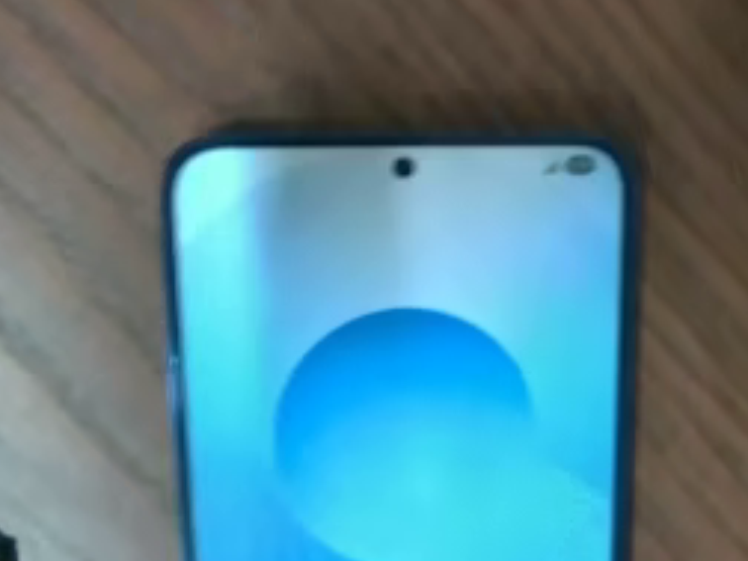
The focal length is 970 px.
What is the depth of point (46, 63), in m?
0.149
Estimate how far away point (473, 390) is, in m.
0.161
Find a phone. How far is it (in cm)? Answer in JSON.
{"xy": [402, 292], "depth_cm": 15.7}
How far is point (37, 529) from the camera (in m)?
0.163
